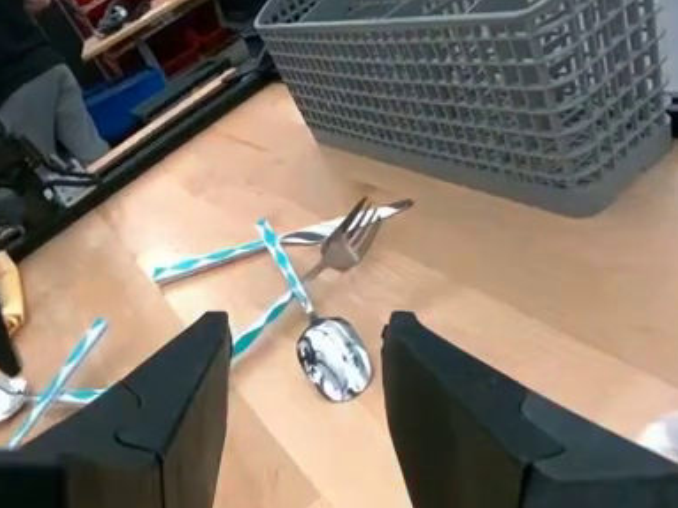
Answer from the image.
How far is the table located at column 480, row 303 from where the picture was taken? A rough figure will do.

~33 cm.

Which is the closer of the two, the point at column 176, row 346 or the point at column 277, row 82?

The point at column 176, row 346.

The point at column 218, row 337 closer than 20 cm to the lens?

Yes.

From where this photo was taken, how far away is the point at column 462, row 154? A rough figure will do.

~40 cm.

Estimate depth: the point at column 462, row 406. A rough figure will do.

~8 cm.

